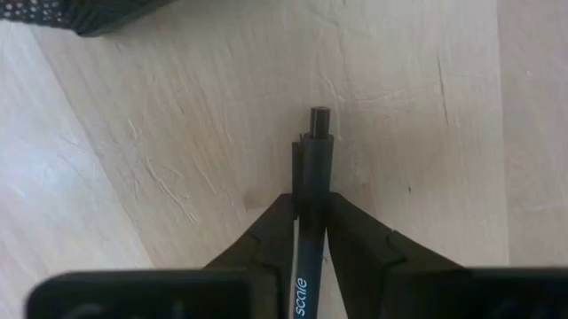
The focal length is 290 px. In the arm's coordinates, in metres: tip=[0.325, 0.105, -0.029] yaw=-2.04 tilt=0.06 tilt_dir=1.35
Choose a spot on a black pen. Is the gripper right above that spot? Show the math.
Black pen: pixel (312, 167)
Spot straight below the gripper: (311, 207)
Offset right in the picture ≈ -0.001 m
Offset up in the picture ≈ 0.024 m
Picture right, in the arm's axes = (cos(yaw), sin(yaw)) = (cos(-2.04), sin(-2.04)) = (-0.452, -0.892)
Picture up, in the arm's axes = (-sin(yaw), cos(yaw)) = (0.892, -0.452)
Move = offset right * picture right + offset up * picture up = -0.001 * (-0.452, -0.892) + 0.024 * (0.892, -0.452) = (0.022, -0.010) m
Target = tip + move = (0.325, 0.105) + (0.022, -0.010) = (0.347, 0.095) m
Distance to move = sqrt(0.022^2 + (-0.010)^2) = 0.024 m
Lined up (within 0.02 m)? 0.024 >= 0.02, so no
